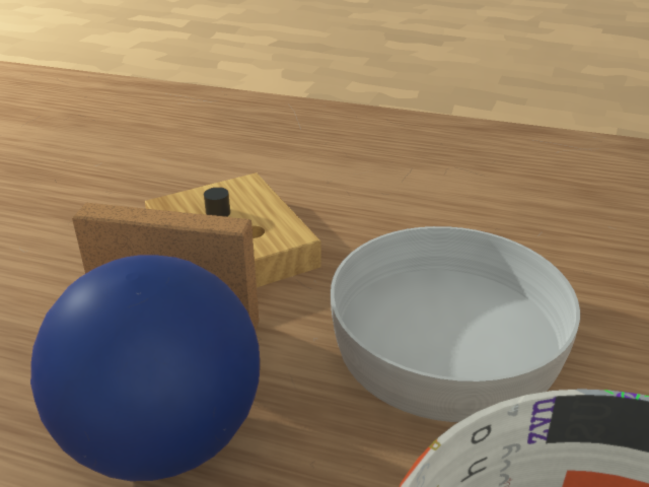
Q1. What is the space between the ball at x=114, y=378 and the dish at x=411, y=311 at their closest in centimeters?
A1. 3.4 cm.

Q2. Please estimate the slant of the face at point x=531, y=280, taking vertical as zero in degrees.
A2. 8 deg.

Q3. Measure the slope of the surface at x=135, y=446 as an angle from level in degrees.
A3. 89 deg.

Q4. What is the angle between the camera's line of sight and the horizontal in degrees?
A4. 34 deg.

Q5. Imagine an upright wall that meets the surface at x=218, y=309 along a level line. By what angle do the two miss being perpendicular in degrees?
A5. 48 deg.

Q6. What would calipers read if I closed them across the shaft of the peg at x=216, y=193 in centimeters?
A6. 1.1 cm.

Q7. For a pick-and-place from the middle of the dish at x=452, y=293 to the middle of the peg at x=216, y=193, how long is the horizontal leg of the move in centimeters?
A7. 11.8 cm.

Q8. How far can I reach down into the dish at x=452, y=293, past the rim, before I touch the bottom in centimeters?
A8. 2.0 cm.

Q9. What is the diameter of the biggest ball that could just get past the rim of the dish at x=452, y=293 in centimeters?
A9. 8.7 cm.

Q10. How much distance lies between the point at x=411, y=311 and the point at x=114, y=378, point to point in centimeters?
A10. 13.5 cm.

